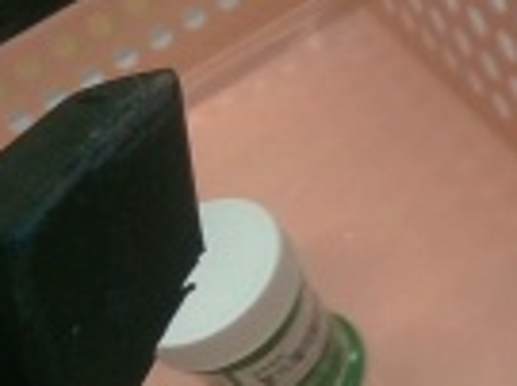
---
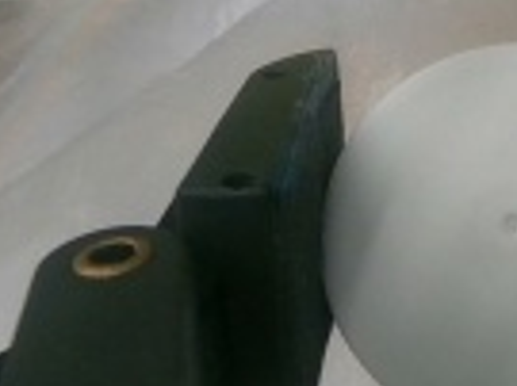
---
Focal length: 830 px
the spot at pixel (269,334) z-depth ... 86 millimeters
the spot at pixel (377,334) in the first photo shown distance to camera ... 228 millimeters
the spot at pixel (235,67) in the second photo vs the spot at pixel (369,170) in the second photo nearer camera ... the spot at pixel (369,170) in the second photo
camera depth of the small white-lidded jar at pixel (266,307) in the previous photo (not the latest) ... 186 millimeters
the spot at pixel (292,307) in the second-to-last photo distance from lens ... 195 millimeters
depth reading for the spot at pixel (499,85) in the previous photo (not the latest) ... 226 millimeters
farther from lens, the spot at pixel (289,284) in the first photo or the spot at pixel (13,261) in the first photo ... the spot at pixel (289,284) in the first photo
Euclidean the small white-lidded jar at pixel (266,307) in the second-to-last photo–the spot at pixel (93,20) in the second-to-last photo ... 176 millimeters
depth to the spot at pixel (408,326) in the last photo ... 91 millimeters
